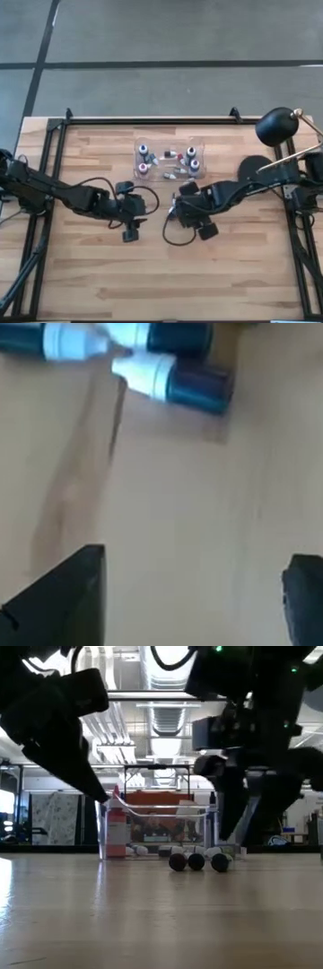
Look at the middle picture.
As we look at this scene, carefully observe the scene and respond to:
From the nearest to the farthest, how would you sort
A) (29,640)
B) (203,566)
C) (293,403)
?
1. (29,640)
2. (203,566)
3. (293,403)

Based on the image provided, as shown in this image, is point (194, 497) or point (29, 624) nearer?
point (29, 624)

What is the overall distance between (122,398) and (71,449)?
1.18 inches

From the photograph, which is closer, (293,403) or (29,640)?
(29,640)

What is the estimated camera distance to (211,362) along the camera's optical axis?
0.708 ft

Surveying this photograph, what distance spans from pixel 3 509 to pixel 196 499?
0.074m

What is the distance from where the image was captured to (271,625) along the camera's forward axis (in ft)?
0.588

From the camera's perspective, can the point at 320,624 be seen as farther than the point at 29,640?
Yes

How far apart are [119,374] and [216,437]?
4.9 cm

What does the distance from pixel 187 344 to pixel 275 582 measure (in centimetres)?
9.7

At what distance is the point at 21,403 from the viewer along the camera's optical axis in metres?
0.213

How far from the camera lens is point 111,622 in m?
0.182

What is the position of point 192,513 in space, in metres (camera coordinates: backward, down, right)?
(-0.194, 0.011, 0.012)

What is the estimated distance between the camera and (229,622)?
0.180 meters

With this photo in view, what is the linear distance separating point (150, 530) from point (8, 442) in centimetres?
6.9

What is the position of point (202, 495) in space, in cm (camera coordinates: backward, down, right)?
(-19.6, 0.4, 1.5)

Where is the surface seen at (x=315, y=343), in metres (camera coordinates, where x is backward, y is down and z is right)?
(-0.217, -0.059, 0.064)

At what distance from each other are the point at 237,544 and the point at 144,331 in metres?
0.091

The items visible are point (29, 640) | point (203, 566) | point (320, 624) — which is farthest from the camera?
point (203, 566)

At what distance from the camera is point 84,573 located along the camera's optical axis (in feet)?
0.291

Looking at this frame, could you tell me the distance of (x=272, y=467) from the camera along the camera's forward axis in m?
0.199

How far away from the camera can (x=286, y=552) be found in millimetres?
187

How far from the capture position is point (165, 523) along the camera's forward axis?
19.3cm
